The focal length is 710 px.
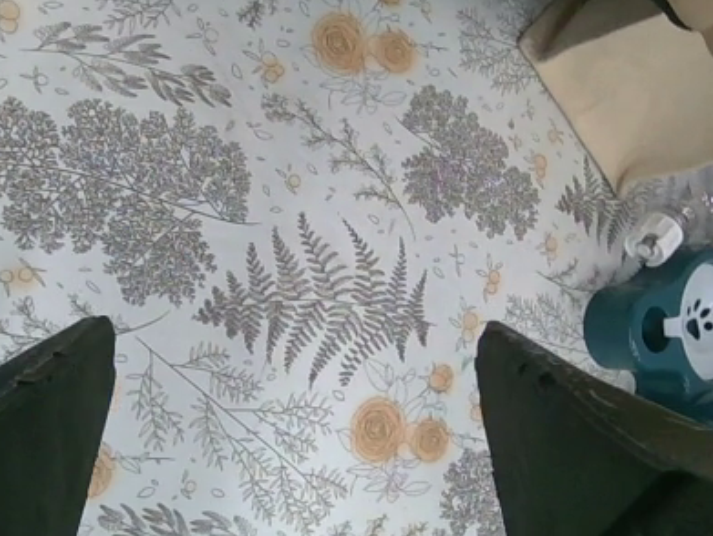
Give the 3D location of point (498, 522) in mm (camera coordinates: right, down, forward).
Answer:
(94, 170, 490)

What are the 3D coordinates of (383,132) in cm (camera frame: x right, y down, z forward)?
(1.7, -8.6, 44.9)

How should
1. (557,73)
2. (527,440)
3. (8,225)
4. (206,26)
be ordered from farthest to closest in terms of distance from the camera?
(557,73) → (206,26) → (8,225) → (527,440)

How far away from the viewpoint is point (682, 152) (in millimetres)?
512

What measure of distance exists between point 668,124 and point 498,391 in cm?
44.7

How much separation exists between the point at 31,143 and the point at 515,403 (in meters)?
0.294

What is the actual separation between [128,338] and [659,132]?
15.54 inches

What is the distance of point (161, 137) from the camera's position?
37.1cm

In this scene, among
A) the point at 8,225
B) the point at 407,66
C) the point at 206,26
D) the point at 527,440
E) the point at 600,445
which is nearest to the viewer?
the point at 600,445

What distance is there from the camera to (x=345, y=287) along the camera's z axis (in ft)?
1.412

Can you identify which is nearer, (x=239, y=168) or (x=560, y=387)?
(x=560, y=387)

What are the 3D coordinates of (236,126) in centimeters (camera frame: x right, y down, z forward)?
(-6.8, -8.0, 39.4)

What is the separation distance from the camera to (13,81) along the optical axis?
33.1 cm

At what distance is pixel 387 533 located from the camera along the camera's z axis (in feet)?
1.448

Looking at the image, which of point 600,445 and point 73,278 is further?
point 73,278

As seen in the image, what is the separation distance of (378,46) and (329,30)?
37 millimetres

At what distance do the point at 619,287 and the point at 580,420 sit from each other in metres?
0.482

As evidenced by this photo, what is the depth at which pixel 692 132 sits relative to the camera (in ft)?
1.653

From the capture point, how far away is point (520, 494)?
0.123 m

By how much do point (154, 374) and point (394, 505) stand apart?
0.176m

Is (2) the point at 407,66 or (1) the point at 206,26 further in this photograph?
(2) the point at 407,66

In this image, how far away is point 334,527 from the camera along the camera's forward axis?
42.2cm

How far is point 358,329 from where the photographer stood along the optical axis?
43.4cm
